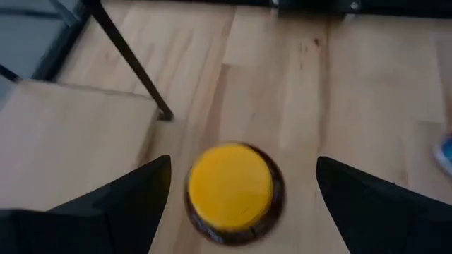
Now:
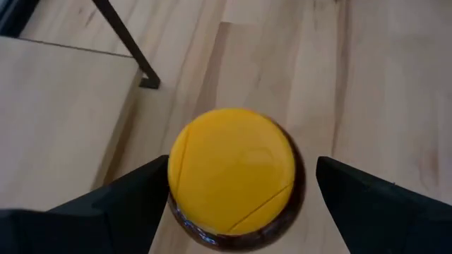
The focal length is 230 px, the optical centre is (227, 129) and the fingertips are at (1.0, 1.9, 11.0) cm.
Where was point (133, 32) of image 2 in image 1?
[150, 74]
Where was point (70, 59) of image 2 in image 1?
[99, 101]
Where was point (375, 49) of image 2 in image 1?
[351, 86]
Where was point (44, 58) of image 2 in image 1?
[80, 100]
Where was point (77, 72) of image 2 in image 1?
[107, 111]
